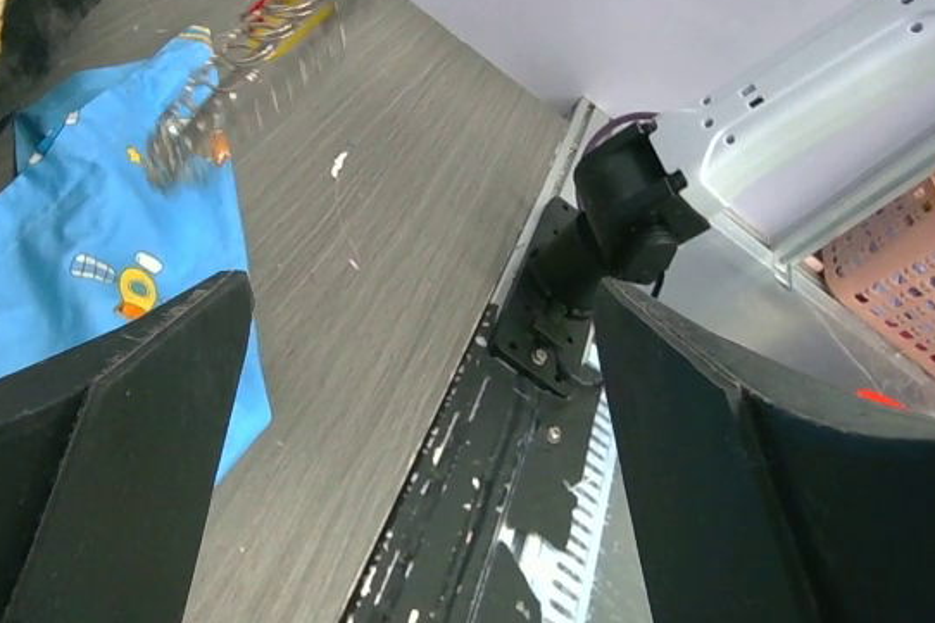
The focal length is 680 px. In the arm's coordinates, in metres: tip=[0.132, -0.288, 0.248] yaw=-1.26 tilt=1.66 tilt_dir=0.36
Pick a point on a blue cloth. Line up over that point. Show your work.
Blue cloth: pixel (78, 247)
Spot straight below the gripper: (172, 582)
Offset right in the image ≈ -0.092 m
Offset up in the image ≈ 0.138 m
Image right, in the arm's axes = (cos(yaw), sin(yaw)) = (cos(-1.26), sin(-1.26)) = (0.306, -0.952)
Image up, in the arm's axes = (-sin(yaw), cos(yaw)) = (0.952, 0.306)
Move = offset right * image right + offset up * image up = -0.092 * (0.306, -0.952) + 0.138 * (0.952, 0.306) = (0.103, 0.130) m
Goal = tip + move = (0.132, -0.288) + (0.103, 0.130) = (0.235, -0.158) m
Length of the move = sqrt(0.103^2 + 0.130^2) = 0.166 m
Lined up before the move (within 0.02 m)? 0.166 >= 0.02, so no
